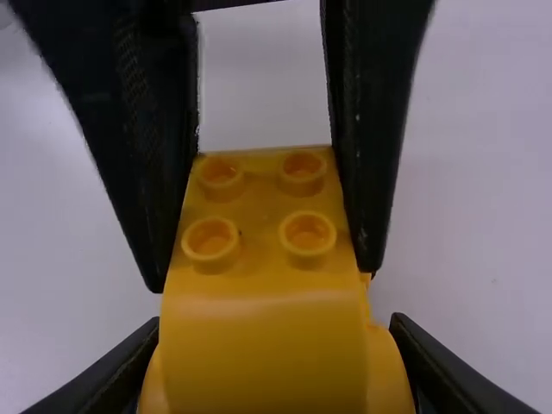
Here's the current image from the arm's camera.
From where the picture was taken, the yellow block near 263,345 is about 6 cm away.
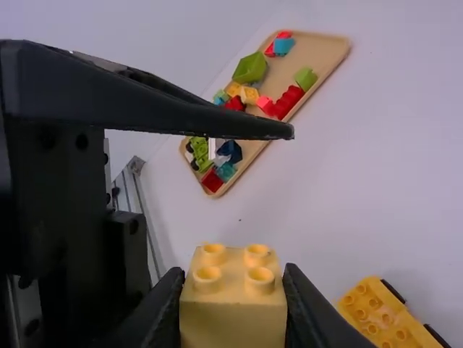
From where the picture was taken, the yellow block near 233,290 is about 9 cm away.
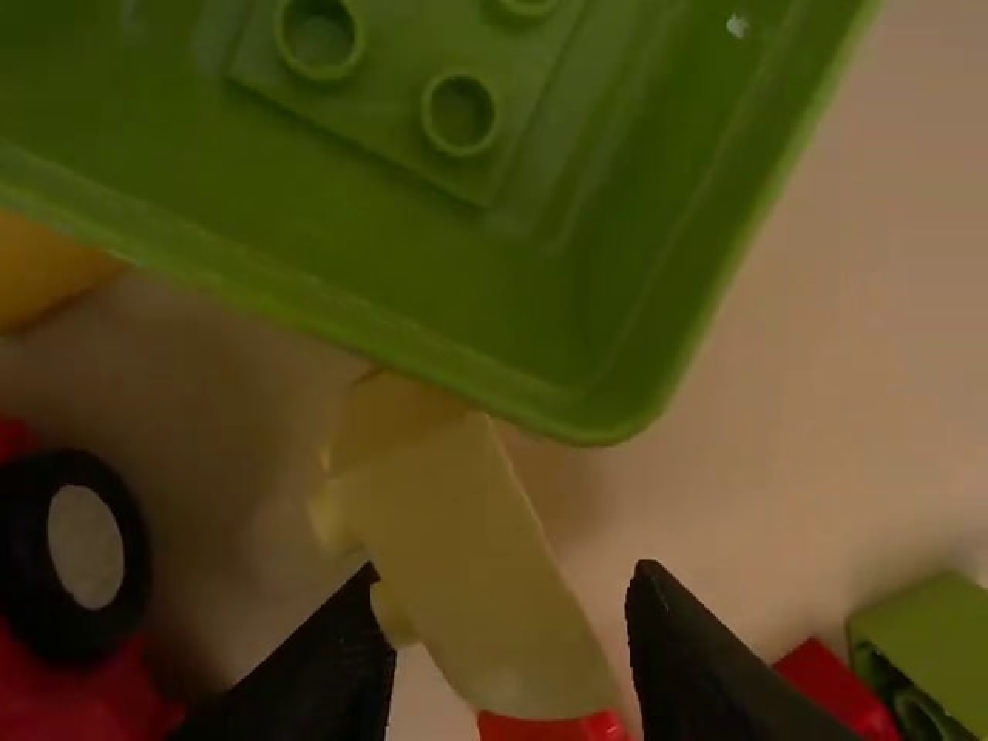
From where the picture was taken, the black wheel near 84,550 is about 8 cm away.
